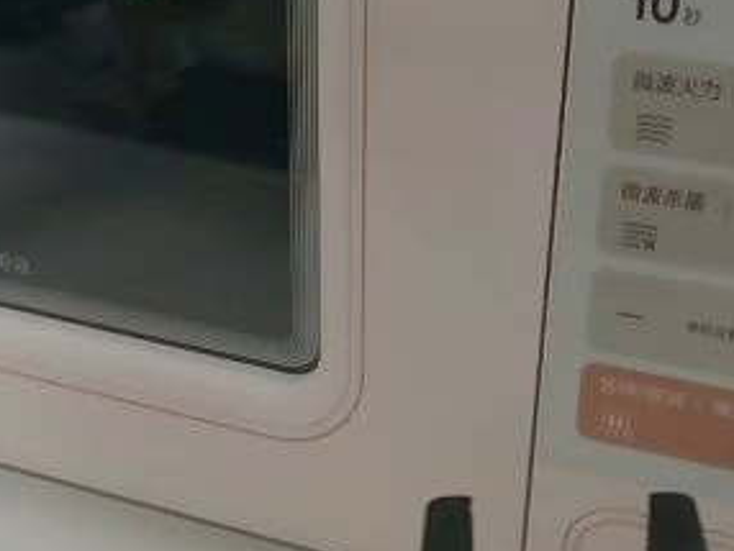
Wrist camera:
Compute the depth of point (83, 326) in camera coordinates. -> 12.7 in
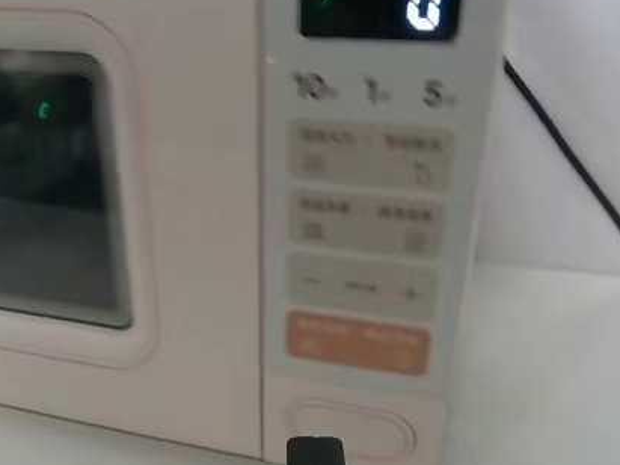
Compute the depth of the orange key at pixel (356, 343) in camera coordinates. -> 9.5 in
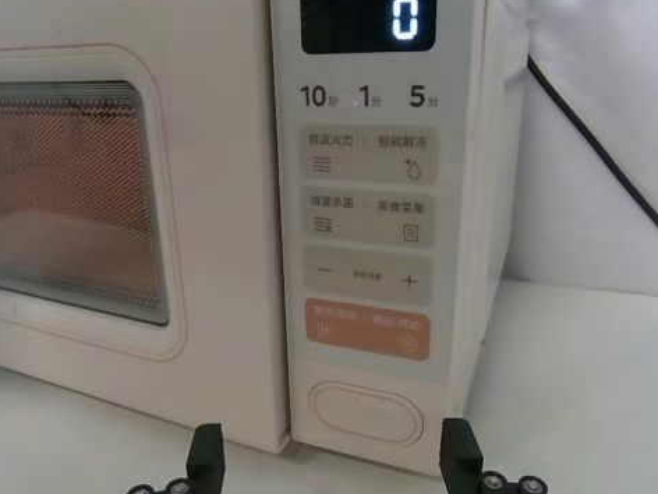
Compute the depth of the wide cream pill-shaped button at pixel (367, 413) in camera coordinates. -> 10.4 in
